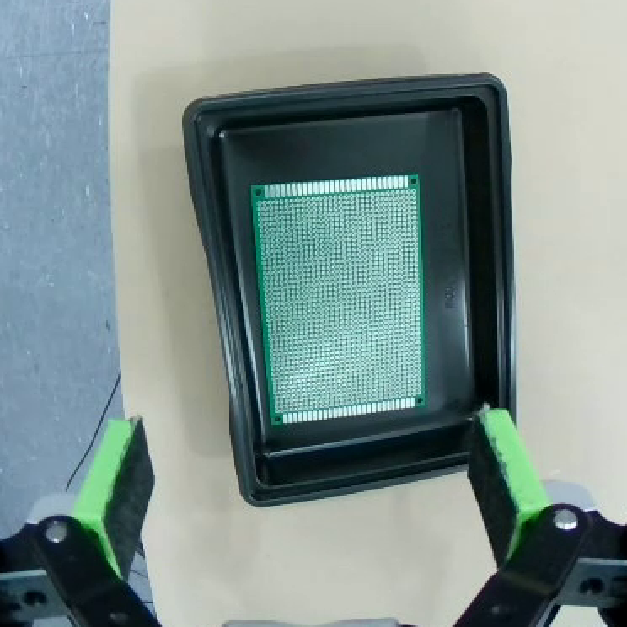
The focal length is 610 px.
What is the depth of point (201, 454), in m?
0.29
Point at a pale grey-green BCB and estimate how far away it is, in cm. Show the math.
Position in the image: (336, 302)
Endpoints: (334, 181), (350, 415)
Size in the image = √((350 − 334)² + (415 − 181)²) = 235 px
Real size ≈ 11.8 cm
Depth = focal length × real size / size in the image = 610 × 11.8 / 235 = 30.6 cm
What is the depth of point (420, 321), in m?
0.29
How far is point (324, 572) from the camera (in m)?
0.32
